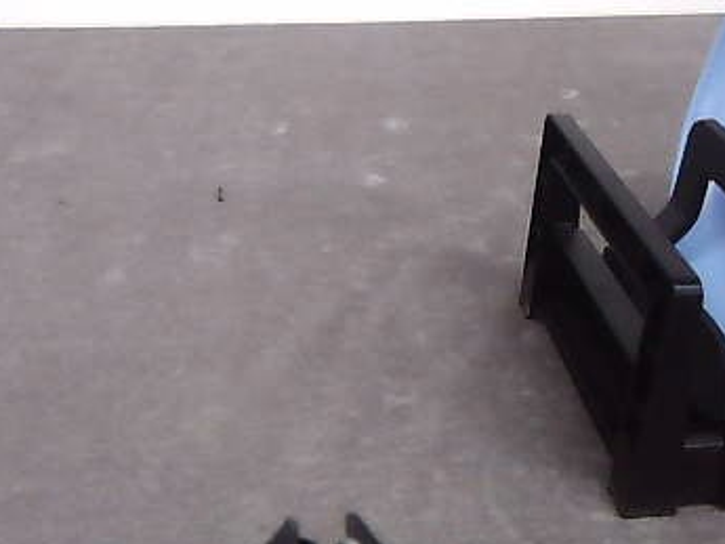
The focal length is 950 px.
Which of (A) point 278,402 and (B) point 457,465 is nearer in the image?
(B) point 457,465

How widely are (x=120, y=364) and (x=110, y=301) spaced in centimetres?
4.5

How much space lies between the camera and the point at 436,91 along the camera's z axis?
589mm

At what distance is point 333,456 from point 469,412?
5.2 cm

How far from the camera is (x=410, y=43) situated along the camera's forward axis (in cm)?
67.2

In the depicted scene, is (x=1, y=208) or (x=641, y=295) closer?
(x=641, y=295)

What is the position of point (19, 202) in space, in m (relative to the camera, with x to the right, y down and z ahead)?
(-0.167, -0.034, 0.461)

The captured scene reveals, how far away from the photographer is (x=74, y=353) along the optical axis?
1.154ft

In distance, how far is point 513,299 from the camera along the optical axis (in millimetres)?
387

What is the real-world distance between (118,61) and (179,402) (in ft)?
1.235

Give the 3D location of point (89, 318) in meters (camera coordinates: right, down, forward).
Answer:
(-0.108, 0.018, 0.372)

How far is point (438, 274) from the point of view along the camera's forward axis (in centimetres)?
40.4

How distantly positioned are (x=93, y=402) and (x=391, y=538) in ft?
0.391

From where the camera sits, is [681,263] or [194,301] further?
[194,301]

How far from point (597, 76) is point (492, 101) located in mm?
80

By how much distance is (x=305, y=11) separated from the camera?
71.2cm

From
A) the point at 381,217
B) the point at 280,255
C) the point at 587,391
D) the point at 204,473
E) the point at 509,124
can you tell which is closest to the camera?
the point at 204,473

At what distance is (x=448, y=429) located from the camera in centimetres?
31.6

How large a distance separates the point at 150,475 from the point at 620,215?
16.3 centimetres

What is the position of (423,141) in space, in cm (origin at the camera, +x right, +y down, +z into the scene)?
(3.3, -7.1, 52.4)

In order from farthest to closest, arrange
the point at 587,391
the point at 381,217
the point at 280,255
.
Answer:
1. the point at 381,217
2. the point at 280,255
3. the point at 587,391

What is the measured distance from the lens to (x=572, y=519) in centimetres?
28.2

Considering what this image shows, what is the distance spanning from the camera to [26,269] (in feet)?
1.329
